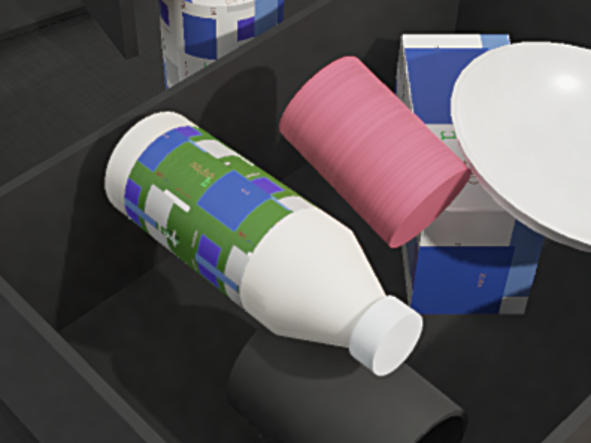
What is the distance between the camera and the bottle seen at x=257, y=240? No need to be exact. Tell me briefly.
The bottle seen at x=257, y=240 sits about 18 inches away.
Is the bowl seen at x=590, y=149 nearer to the camera than the spot at x=263, y=400, or the other way round? Tell me briefly.
The spot at x=263, y=400 sits closer.
Is the camera closer to the cylinder seen at x=373, y=151 than to the spot at x=99, y=266?
yep
camera to the spot at x=308, y=94 distance pls
No need to be exact. Tell me briefly.
Maybe 20 inches.
How much distance separates the camera from the spot at x=0, y=67? No need to be exact. Tell me briefly.
About 30 inches from the camera.
